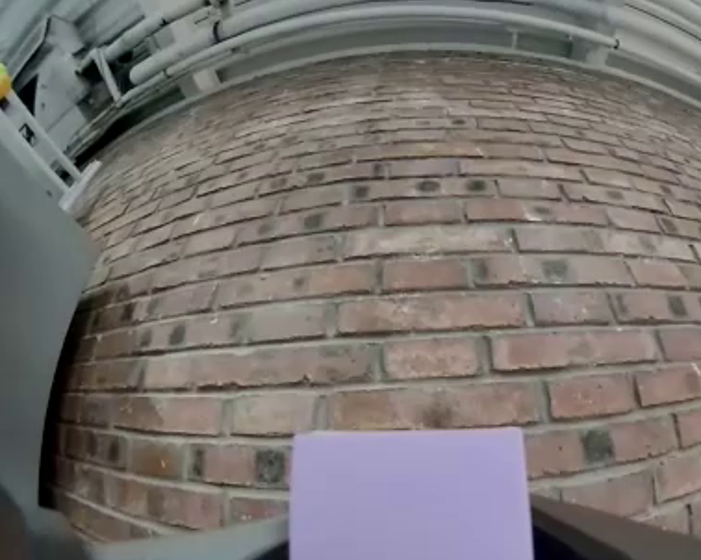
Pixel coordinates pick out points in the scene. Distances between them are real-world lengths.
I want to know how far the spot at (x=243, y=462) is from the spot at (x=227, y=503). 5.4cm
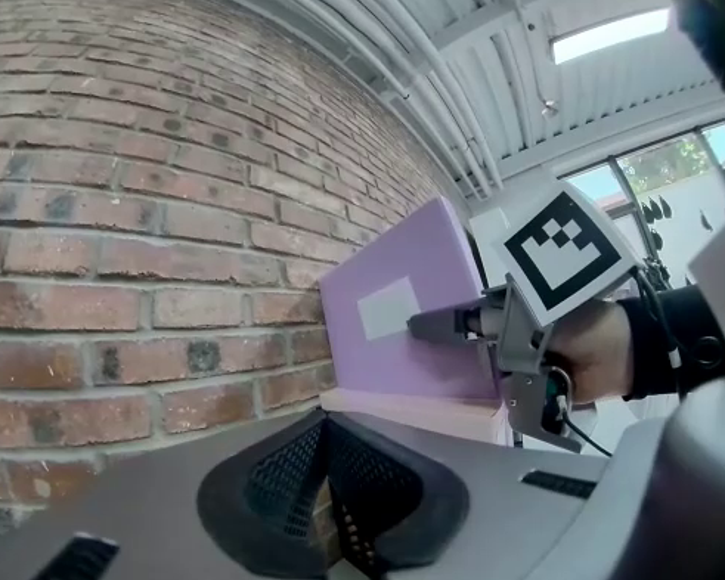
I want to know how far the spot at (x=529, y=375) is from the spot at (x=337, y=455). 13.4cm
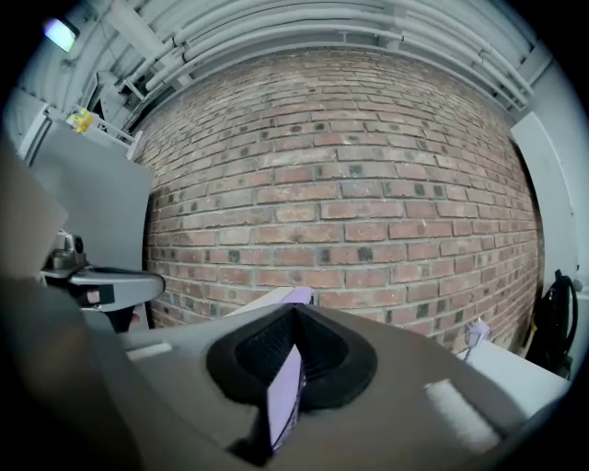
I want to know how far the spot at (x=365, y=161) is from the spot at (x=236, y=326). 47.2cm
